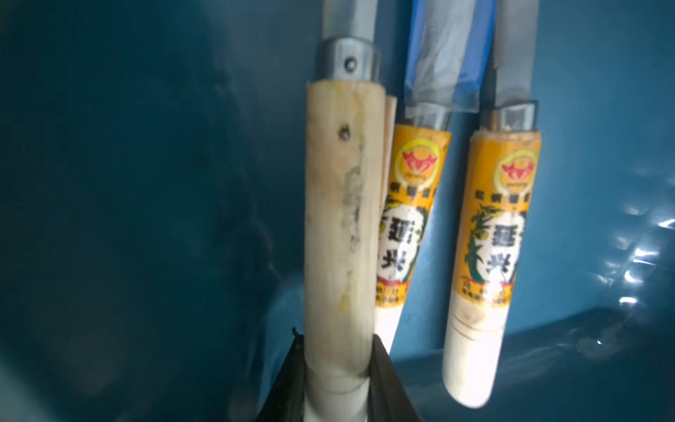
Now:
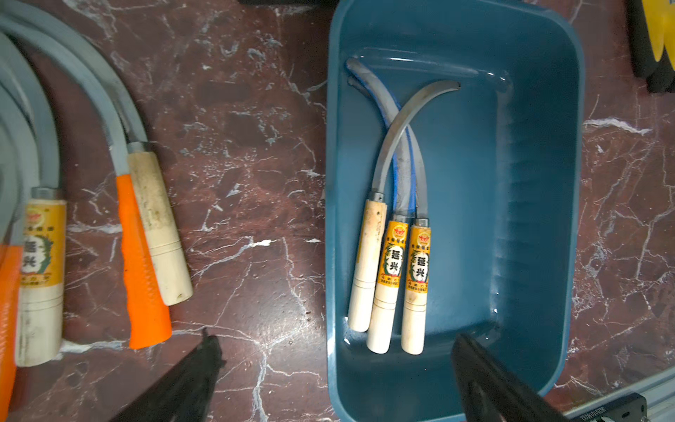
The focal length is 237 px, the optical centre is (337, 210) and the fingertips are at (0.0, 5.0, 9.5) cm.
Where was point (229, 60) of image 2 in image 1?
out of view
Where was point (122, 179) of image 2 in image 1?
out of view
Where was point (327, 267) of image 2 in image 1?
out of view
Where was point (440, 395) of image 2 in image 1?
out of view
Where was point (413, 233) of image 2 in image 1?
[480, 157]
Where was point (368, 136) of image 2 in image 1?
out of view
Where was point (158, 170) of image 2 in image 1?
out of view
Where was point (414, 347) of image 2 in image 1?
[469, 398]
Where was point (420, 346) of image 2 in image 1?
[483, 393]
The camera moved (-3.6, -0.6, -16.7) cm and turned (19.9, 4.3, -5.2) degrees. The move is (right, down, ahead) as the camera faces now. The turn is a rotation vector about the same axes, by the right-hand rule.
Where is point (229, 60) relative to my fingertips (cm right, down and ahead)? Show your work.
In image 1: out of view, so can't triangulate
Depth ≈ 22.8 cm
Right of the camera ≈ -10.4 cm
Down from the camera ≈ -13.6 cm
From the fingertips = (right, down, depth) − fingertips = (-10.4, -13.6, 22.8) − (0.0, 5.0, 9.5) = (-10.4, -18.6, 13.3) cm
Is that point where the fingertips would close? no
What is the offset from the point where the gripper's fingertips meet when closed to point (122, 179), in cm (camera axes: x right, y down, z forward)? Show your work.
In image 1: out of view, so can't triangulate
Depth ≈ 20.7 cm
Right of the camera ≈ -18.8 cm
Down from the camera ≈ -2.5 cm
From the fingertips = (right, down, depth) − fingertips = (-18.8, -2.5, 20.7) − (0.0, 5.0, 9.5) = (-18.8, -7.5, 11.2) cm
Is that point where the fingertips would close? no
